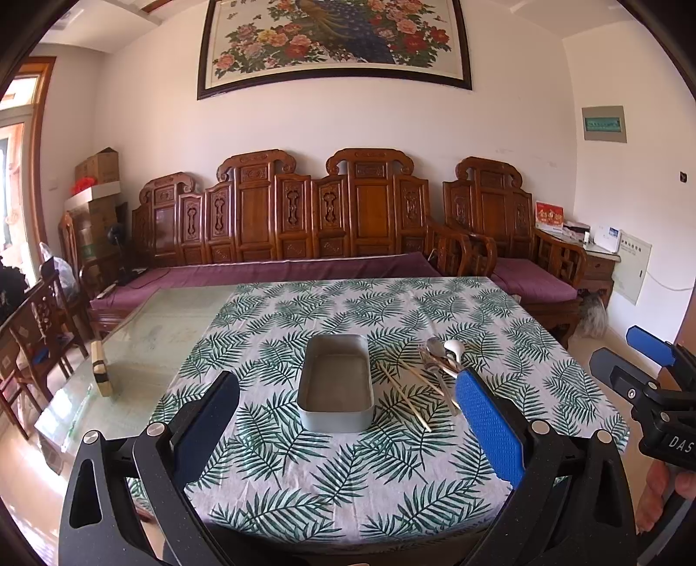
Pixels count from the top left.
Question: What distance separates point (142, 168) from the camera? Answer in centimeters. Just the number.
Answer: 139.6

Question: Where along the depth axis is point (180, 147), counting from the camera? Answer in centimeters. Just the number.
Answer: 137.6

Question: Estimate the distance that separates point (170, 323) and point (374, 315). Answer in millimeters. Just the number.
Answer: 634

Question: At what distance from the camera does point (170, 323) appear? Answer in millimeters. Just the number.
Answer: 707

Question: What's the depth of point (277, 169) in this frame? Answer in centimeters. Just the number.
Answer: 146.1

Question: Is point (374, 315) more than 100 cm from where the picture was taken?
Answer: No.

